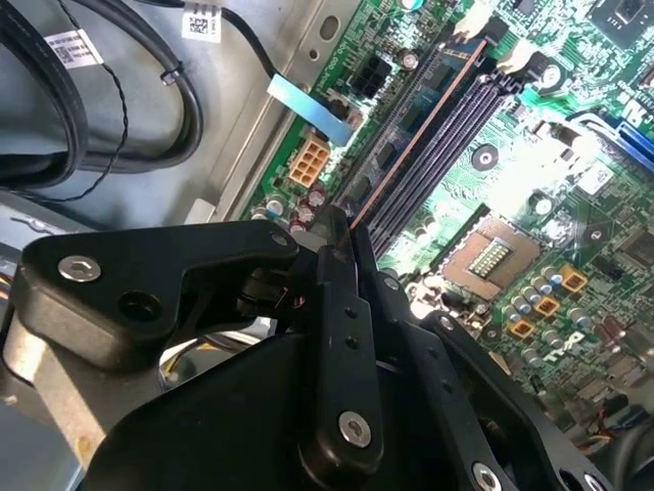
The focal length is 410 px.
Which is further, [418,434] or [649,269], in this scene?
[649,269]

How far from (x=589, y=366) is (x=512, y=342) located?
5.8 centimetres

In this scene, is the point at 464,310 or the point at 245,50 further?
the point at 464,310

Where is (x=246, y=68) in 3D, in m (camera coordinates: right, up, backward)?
(-0.034, 0.075, -0.170)

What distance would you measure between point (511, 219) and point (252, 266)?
144 mm

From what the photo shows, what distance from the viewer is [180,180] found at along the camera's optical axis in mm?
194

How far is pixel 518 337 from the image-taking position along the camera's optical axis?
232mm

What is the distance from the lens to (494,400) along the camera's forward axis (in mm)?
94

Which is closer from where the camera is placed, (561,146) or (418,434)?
(418,434)

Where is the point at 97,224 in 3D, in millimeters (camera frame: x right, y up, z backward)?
(-115, 10, -202)

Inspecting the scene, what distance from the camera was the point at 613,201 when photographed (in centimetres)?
19.1

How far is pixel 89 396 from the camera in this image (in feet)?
0.199

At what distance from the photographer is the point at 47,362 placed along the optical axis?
6.5cm

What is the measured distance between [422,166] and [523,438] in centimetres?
11.6

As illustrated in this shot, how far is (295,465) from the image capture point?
0.061 m

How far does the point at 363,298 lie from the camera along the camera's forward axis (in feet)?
0.390

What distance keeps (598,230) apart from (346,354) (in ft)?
0.592

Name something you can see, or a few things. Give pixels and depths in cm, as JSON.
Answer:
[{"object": "ram", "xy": [415, 140], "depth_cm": 16.5}]
